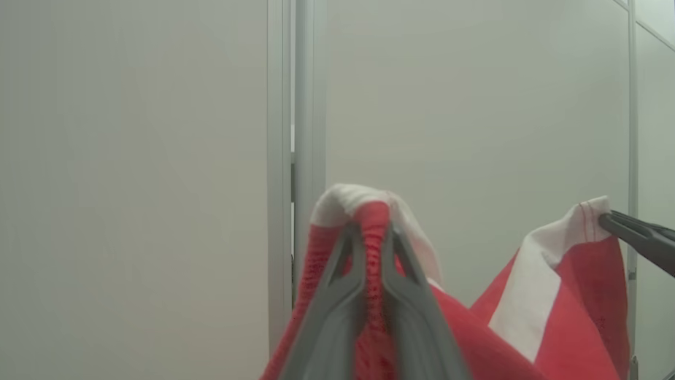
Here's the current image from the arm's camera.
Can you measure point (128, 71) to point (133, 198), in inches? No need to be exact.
5 inches.
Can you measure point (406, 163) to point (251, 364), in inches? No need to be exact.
13 inches.
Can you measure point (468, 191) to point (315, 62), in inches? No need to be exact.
13 inches.
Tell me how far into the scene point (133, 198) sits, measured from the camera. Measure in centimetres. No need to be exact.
36 centimetres.
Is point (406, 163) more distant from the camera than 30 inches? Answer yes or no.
No.
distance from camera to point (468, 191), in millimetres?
619 millimetres.
